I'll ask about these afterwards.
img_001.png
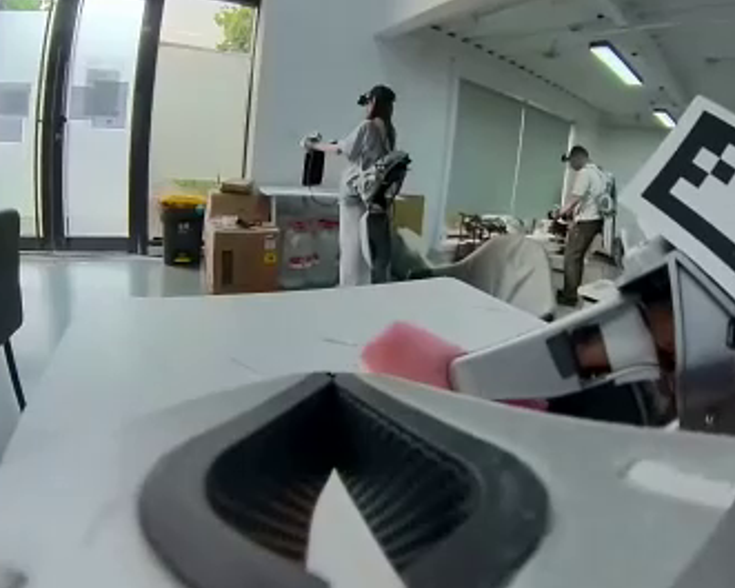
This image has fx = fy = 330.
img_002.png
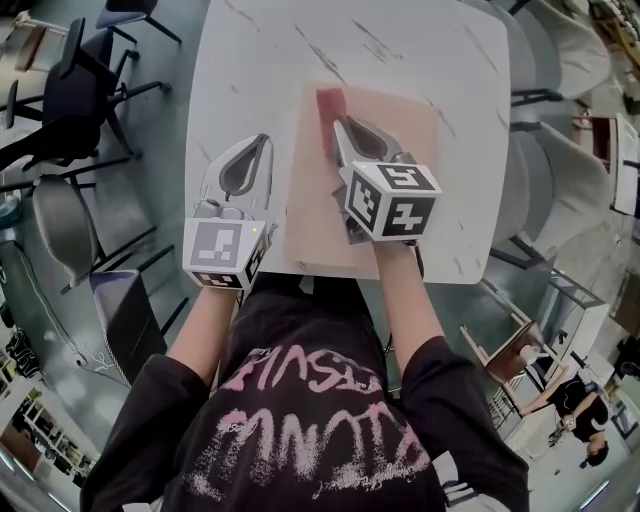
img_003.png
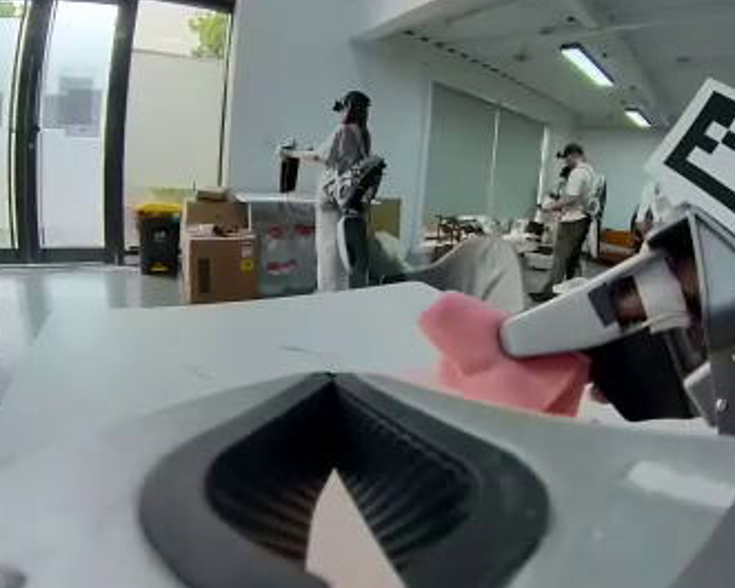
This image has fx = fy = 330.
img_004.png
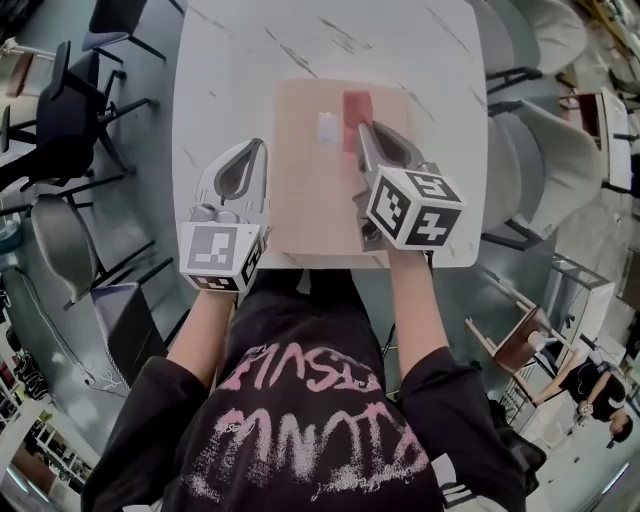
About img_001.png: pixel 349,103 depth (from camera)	2.69 m
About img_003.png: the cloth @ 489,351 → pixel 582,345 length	0.06 m
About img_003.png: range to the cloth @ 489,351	0.22 m
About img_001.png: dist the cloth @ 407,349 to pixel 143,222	2.95 m
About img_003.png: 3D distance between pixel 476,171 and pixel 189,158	3.44 m
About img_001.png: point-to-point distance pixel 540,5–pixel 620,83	2.17 m
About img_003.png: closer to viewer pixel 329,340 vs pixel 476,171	pixel 329,340
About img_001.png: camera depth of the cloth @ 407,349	0.22 m
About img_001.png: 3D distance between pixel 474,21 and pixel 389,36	0.83 m
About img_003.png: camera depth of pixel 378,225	3.42 m
